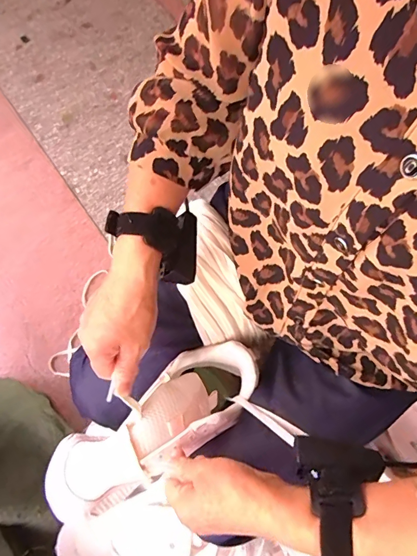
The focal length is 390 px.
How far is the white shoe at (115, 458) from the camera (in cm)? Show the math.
Edge pixels: (51, 511), (256, 365)
Physical span across the line of sight ≈ 27.4 cm
Apparent span = √((256 − 51)² + (511 − 365)²) = 252 px
Depth = focal length × physical span ÷ apparent span = 390 × 27.4 ÷ 252 = 42.4 cm
